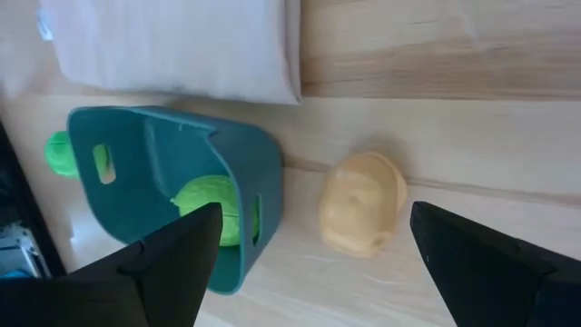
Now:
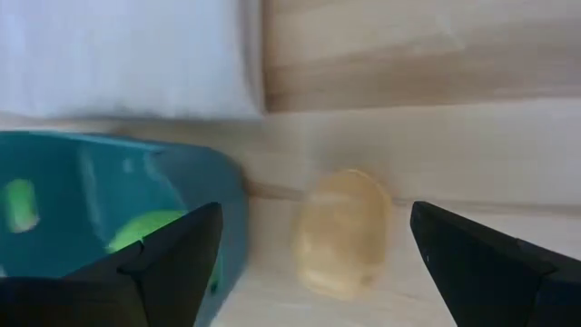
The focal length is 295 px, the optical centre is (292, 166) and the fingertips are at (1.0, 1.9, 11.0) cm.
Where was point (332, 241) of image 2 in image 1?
[350, 211]
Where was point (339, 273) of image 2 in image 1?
[354, 236]
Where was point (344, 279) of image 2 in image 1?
[358, 241]
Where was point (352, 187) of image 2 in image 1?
[370, 168]
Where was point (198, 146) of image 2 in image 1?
[244, 124]
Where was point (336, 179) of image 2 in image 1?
[357, 160]
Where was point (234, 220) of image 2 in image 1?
[273, 187]
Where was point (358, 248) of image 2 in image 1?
[372, 218]
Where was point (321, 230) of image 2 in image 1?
[342, 201]
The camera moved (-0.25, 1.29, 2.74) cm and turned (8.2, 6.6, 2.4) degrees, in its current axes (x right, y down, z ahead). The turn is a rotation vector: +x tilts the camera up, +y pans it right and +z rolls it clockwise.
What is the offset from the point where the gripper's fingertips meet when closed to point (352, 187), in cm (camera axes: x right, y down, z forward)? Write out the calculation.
Match in image 1: (370, 168)
Lens distortion: small
Without the rotation = (370, 168) rotated by (-8.2, -6.6, -2.4) degrees = (336, 207)
Parallax in y = 207 - 187 = 20 px
Pixels from centre = 207 - 166 = 41 px
Depth = (focal length * move down - pixels from centre * move ahead) / parallax = (295 * 1.29 - 41 * 2.74) / 20 = (380.55 - 112.34) / 20 = 268.21 / 20 = 13.4 cm
Right of the camera = (x - centre x) * depth / focal length = (352 - 292) * 13.4 / 295 = 2.7 cm
Down from the camera = (y - centre y) * depth / focal length = (187 - 166) * 13.4 / 295 = 1.0 cm
Offset = (right, down, depth) - fingertips = (2.7, 1.0, 13.4) - (1.0, 1.9, 11.0) = (1.7, -0.9, 2.4) cm
Would the fingertips close on that exact spot? no
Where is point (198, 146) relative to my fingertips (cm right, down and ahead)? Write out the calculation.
Match in image 1: (244, 124)
Lens distortion: small
Without the rotation = (244, 124) rotated by (-8.2, -6.6, -2.4) degrees = (208, 169)
Parallax in y = 169 - 146 = 23 px
Pixels from centre = 169 - 166 = 3 px
Depth = (focal length * move down - pixels from centre * move ahead) / parallax = (295 * 1.29 - 3 * 2.74) / 23 = (380.55 - 8.22) / 23 = 372.33 / 23 = 16.2 cm
Right of the camera = (x - centre x) * depth / focal length = (198 - 292) * 16.2 / 295 = -5.2 cm
Down from the camera = (y - centre y) * depth / focal length = (146 - 166) * 16.2 / 295 = -1.1 cm
Offset = (right, down, depth) - fingertips = (-5.2, -1.1, 16.2) - (1.0, 1.9, 11.0) = (-6.2, -3.0, 5.2) cm
Would the fingertips close on that exact spot? no
